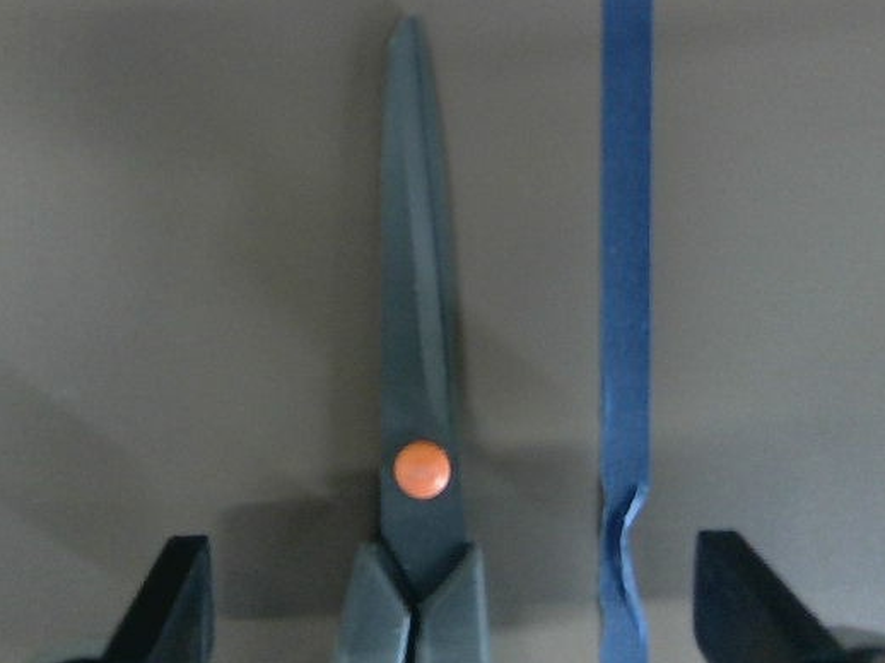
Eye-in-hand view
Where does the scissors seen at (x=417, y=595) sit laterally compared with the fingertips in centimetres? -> Left 0.6 cm.
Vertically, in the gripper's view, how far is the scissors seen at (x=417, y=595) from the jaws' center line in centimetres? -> Down 0.2 cm.
